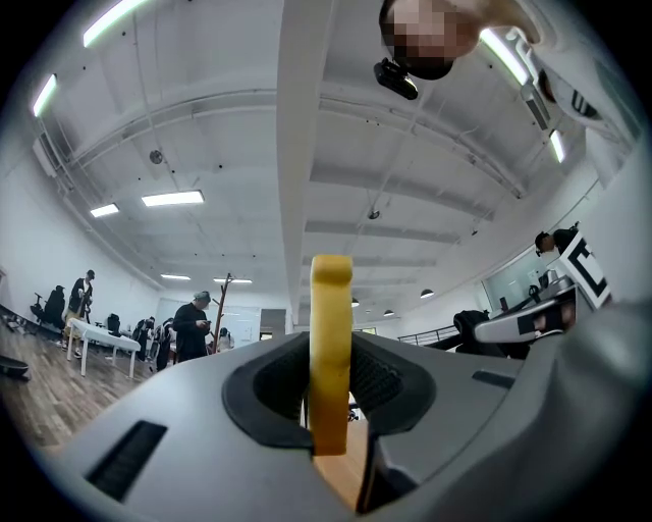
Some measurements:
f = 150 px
[request] What depth would a depth sensor at the camera report for the spot at (366, 135), in cm?
[reply] 198 cm or so.
[request] Report the depth value at the spot at (347, 153). (Unit: cm)
[reply] Maybe 227 cm.
[request] What's the camera's distance to the spot at (251, 254), in cm?
[reply] 464 cm.
[request] depth of the spot at (347, 135)
(Unit: cm)
[reply] 199 cm or so.
[request] Range to the spot at (197, 283), in cm?
[reply] 507 cm or so.
[request] Tell me how far it is between the spot at (282, 183) and the spot at (251, 254). (Unit: cm)
[reply] About 415 cm.
